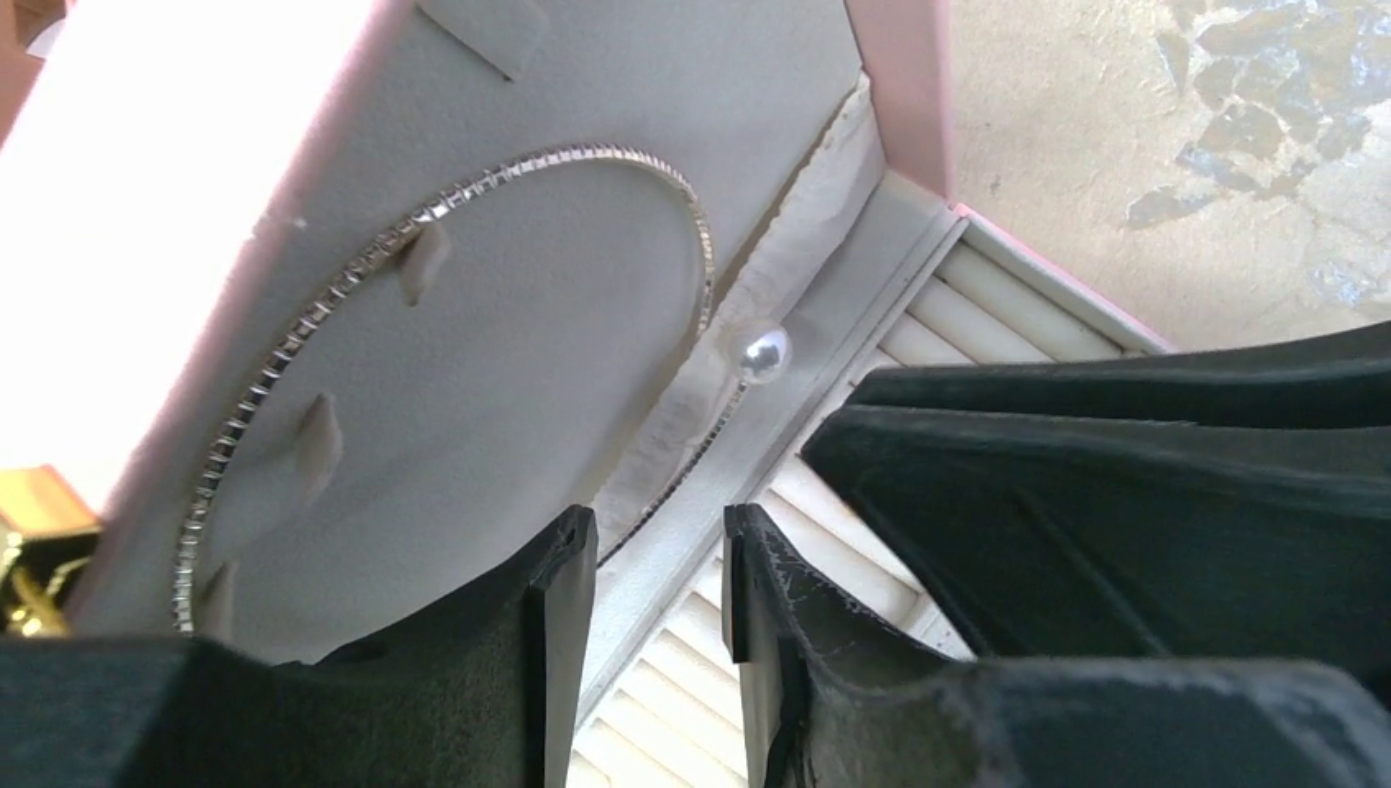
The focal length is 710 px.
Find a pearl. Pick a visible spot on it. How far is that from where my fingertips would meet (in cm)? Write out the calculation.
Where the fingertips would meet: pixel (669, 520), depth: about 14.8 cm
Pearl: pixel (760, 343), depth: about 19.7 cm
Forward = object depth - fingertip depth = 19.7 - 14.8 = 4.9 cm
Right of the fingertips: about 2.3 cm
Down from the fingertips: about -4.1 cm
Straight-line distance = sqrt(forward^2 + right^2 + down^2) = sqrt(4.9^2 + 2.3^2 + (-4.1)^2) = 6.8 cm
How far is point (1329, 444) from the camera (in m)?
0.084
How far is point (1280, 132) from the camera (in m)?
0.263
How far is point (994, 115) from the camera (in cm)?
26.5
